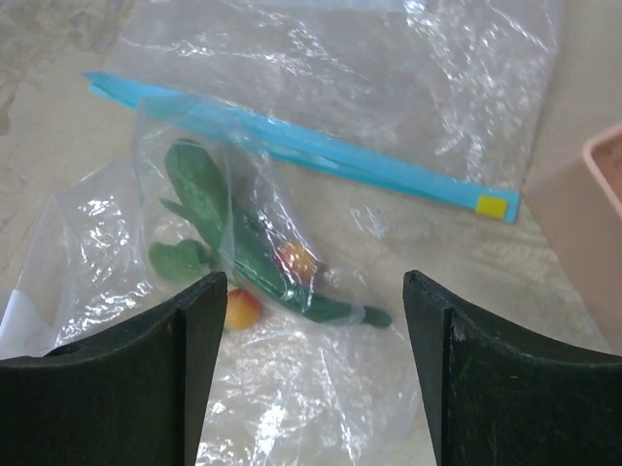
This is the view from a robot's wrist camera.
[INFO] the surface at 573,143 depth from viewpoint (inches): 7.7
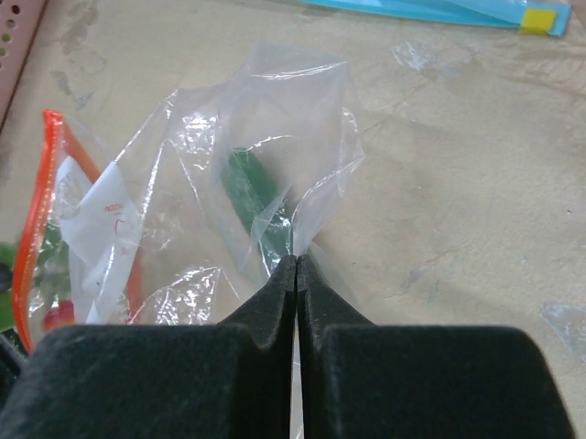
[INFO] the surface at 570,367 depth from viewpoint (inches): 7.0
